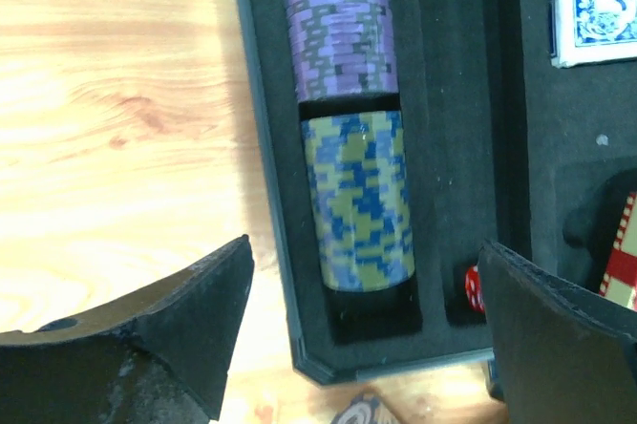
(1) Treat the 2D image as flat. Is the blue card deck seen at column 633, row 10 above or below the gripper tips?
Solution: In the 2D image, the blue card deck seen at column 633, row 10 is above the gripper tips.
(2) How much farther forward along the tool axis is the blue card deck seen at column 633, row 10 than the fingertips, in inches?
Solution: 3 in.
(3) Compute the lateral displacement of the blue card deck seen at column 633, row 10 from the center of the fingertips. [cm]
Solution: Estimate: 11 cm to the right.
